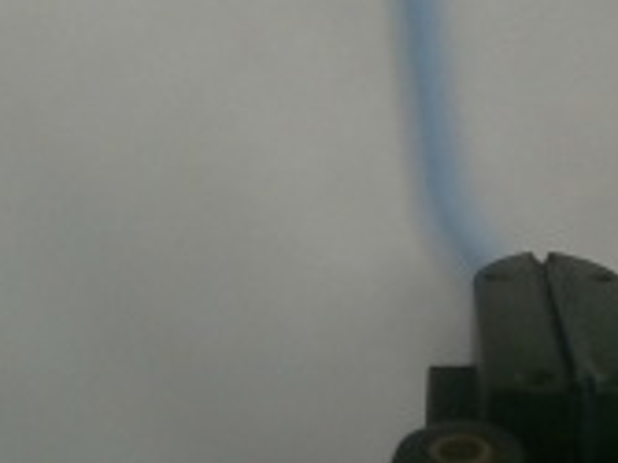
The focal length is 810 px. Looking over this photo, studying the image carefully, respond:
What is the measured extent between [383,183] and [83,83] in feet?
0.180

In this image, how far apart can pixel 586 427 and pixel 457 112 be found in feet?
0.223

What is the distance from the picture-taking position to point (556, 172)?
118 mm

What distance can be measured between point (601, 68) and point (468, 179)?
2.7cm

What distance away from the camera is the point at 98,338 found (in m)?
0.134

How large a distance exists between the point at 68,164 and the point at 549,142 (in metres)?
0.079

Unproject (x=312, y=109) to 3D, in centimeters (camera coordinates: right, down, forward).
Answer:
(0.1, -1.9, 13.3)

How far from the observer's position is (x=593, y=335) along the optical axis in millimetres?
76

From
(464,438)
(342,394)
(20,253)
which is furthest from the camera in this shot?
(20,253)

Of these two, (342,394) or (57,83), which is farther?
(57,83)

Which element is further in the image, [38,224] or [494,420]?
[38,224]

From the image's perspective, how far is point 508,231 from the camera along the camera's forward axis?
11.8cm

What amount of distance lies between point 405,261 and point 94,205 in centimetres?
5.2

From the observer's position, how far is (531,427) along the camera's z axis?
0.069m

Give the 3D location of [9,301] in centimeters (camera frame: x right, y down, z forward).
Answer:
(-4.7, 1.2, 14.0)

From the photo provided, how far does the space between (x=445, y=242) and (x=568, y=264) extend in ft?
0.063

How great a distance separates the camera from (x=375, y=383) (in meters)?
0.119

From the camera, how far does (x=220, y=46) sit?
0.140m

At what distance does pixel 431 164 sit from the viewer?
125mm

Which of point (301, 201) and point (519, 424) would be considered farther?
point (301, 201)

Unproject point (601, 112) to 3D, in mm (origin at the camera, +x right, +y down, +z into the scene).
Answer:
(45, -18, 118)

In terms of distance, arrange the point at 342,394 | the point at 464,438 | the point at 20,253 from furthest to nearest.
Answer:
the point at 20,253, the point at 342,394, the point at 464,438

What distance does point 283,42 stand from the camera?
137mm
